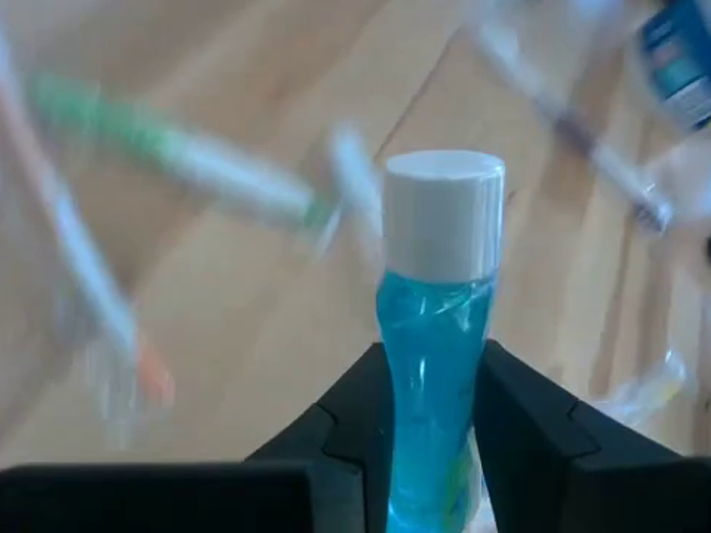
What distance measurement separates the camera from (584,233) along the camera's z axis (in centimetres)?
29.4

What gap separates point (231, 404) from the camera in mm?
171

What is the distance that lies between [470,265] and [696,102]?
392 millimetres

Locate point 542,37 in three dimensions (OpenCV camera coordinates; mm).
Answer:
(139, -169, 345)

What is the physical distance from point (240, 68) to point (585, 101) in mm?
258

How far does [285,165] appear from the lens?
0.695ft

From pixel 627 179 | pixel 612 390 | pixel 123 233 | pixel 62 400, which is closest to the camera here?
pixel 62 400

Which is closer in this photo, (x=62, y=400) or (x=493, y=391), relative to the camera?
(x=493, y=391)

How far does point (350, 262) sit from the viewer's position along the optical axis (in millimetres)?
211

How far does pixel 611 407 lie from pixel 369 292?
15.7 cm

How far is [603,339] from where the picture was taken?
269 millimetres

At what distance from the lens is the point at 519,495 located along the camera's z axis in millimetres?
73

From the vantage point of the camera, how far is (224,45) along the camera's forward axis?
218 millimetres

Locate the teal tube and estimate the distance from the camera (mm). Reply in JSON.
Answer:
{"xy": [434, 388], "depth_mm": 92}

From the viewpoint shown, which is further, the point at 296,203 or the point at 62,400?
the point at 296,203

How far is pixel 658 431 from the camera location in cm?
26.5

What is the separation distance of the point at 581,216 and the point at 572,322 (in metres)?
0.07

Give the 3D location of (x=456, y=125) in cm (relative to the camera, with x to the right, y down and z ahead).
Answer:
(5.8, -8.1, 27.1)
